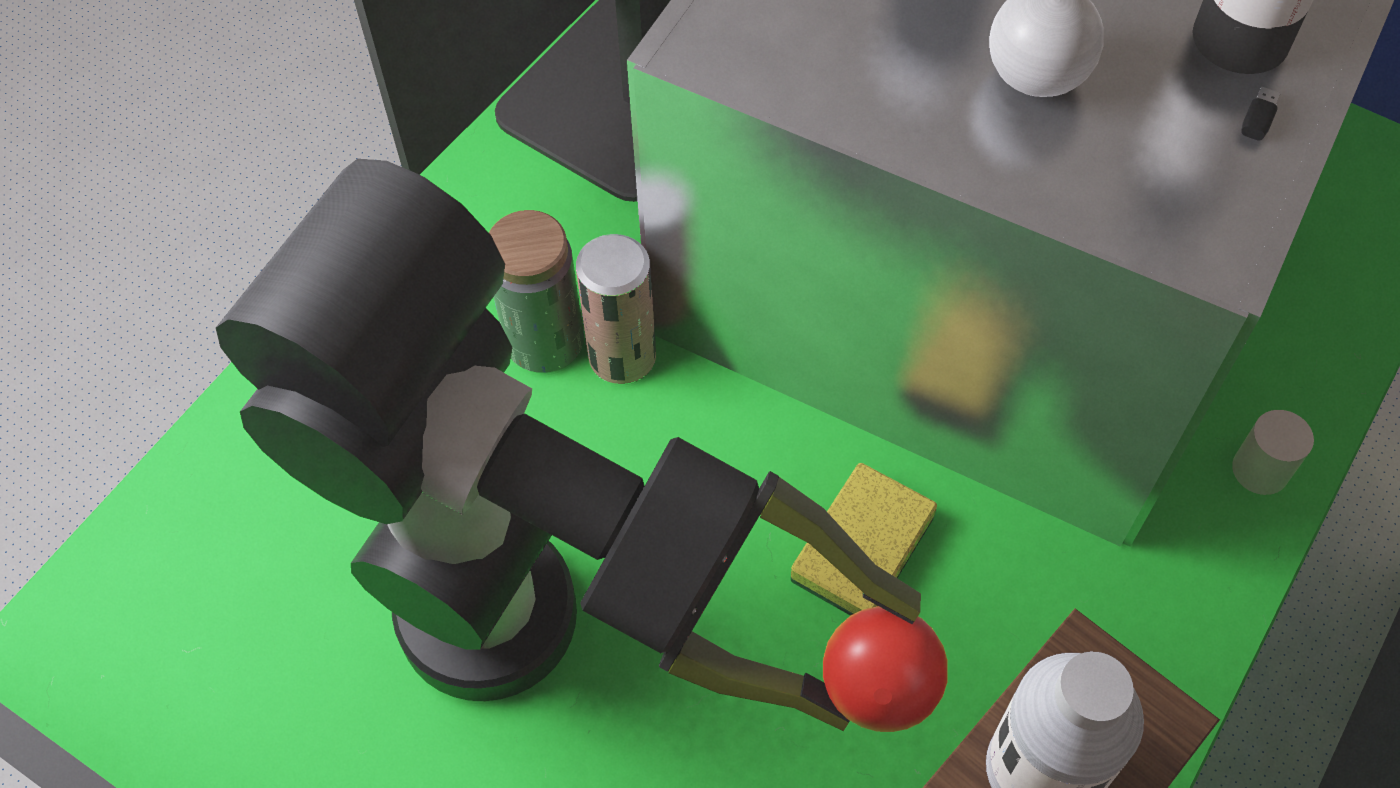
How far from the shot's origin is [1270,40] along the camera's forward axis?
0.919m

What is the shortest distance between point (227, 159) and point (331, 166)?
146 millimetres

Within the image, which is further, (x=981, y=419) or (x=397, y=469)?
(x=981, y=419)

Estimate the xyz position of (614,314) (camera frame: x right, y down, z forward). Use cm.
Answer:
(-6.2, -5.7, 110.8)

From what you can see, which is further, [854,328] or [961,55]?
[854,328]

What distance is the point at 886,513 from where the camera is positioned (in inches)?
43.94

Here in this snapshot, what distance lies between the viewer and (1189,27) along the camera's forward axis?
3.164 ft

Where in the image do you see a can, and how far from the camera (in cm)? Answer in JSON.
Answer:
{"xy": [617, 308], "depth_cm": 110.2}

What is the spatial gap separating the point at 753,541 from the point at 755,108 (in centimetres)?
34.5

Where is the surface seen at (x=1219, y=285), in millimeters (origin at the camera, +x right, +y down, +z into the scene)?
(294, -61, 868)

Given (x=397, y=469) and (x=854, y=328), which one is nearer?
(x=397, y=469)

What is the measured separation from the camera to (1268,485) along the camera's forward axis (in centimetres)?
113.4

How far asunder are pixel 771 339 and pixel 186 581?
464mm

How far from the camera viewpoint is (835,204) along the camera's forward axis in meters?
0.962

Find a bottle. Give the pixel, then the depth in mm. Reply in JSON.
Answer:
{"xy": [1067, 725], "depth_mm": 648}

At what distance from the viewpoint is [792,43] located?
3.154 ft

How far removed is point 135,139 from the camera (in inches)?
84.17

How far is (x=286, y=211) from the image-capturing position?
6.802 ft

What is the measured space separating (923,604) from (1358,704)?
0.846 metres
